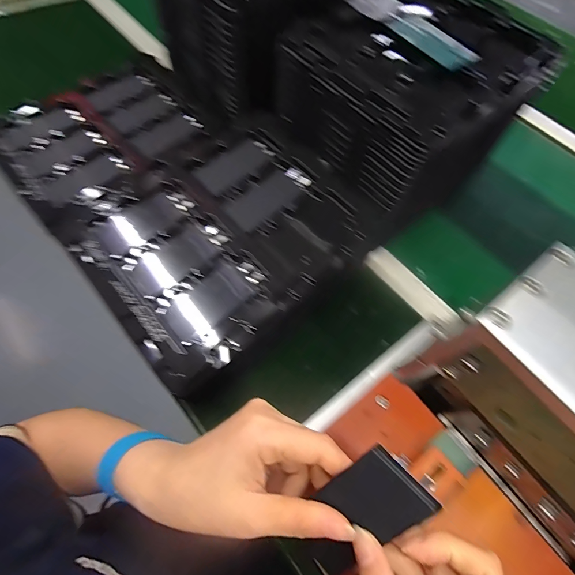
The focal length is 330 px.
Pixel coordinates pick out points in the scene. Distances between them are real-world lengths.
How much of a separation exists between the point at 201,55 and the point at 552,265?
0.520 m

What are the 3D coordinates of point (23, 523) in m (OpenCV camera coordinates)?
(-0.183, 0.163, 0.230)

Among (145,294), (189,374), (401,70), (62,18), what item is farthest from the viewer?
(62,18)

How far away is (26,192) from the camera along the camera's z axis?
41.9 cm

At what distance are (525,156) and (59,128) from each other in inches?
27.30

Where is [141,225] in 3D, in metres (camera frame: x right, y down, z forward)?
(-0.154, -0.066, 0.349)

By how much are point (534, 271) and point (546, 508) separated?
0.169 meters

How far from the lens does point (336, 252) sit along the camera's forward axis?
0.348 meters

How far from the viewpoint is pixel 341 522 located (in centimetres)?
18.2

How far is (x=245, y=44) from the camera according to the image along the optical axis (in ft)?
1.354

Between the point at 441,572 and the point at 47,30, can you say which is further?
the point at 47,30

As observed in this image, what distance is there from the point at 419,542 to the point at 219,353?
0.192m

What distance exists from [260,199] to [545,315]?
0.275 m

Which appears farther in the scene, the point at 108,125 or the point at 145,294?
the point at 108,125

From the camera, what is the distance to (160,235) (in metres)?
0.336

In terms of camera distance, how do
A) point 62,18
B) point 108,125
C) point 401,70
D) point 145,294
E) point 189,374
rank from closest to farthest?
point 189,374 → point 145,294 → point 401,70 → point 108,125 → point 62,18

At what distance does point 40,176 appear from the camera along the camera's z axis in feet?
1.395

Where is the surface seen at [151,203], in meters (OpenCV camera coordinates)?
(-0.147, -0.091, 0.359)

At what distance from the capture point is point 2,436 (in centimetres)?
28.3

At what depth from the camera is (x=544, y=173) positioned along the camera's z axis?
20.35 inches

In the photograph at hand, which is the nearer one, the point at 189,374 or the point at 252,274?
the point at 189,374

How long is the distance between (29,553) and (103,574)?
5.0 centimetres

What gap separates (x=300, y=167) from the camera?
38.0 centimetres
